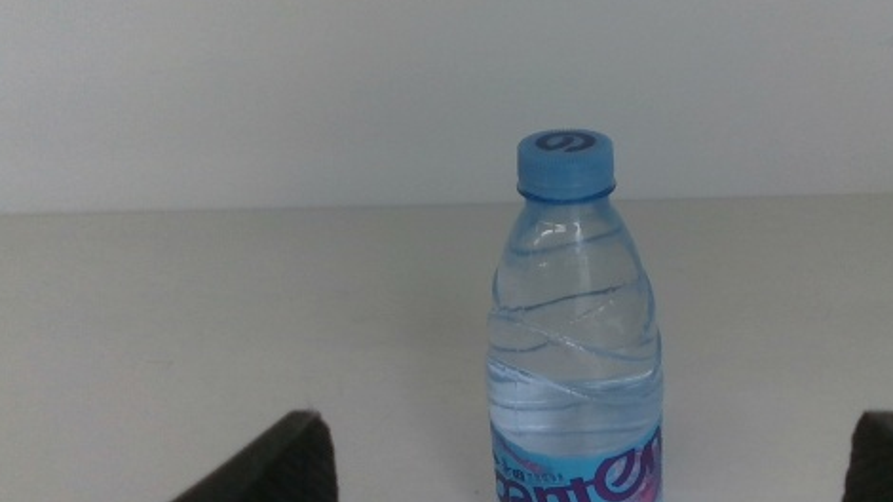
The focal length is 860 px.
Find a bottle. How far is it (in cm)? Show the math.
Location: (574, 341)
Opposite edges: (489, 355), (659, 348)
Apparent size = √((659 − 489)² + (355 − 348)²) = 170 px
True size ≈ 5.8 cm
Distance = focal length × true size ÷ apparent size = 860 × 5.8 ÷ 170 = 29.3 cm
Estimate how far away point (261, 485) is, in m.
0.093
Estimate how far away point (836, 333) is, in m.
0.463
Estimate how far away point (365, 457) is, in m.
0.389
